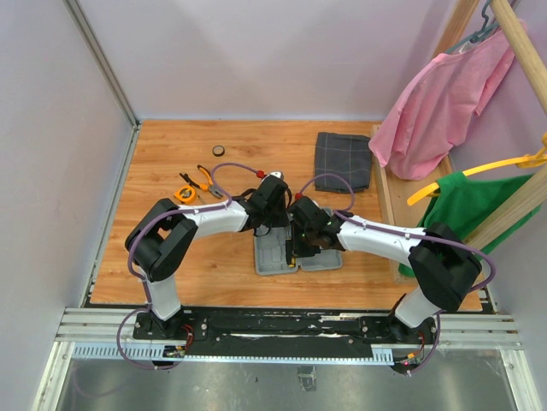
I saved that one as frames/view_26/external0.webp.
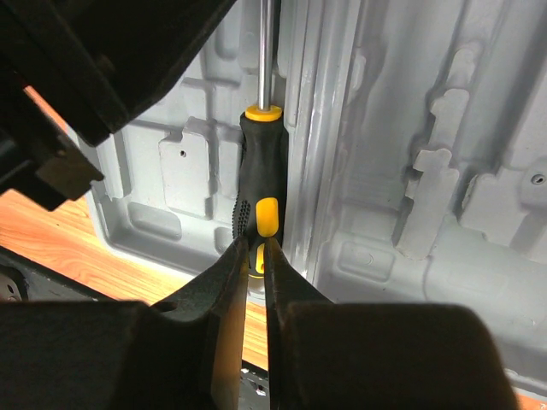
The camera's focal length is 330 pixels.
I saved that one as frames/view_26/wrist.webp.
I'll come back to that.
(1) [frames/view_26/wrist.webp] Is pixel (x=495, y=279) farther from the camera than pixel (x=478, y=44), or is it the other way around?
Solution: I'd go with pixel (x=495, y=279).
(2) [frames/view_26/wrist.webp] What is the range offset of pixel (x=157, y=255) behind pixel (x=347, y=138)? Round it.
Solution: Roughly 7 cm farther from the camera.
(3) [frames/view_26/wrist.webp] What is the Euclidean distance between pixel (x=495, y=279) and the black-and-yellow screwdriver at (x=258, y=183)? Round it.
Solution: roughly 11 cm
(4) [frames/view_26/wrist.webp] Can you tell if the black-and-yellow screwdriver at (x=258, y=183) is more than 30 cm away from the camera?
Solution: nope
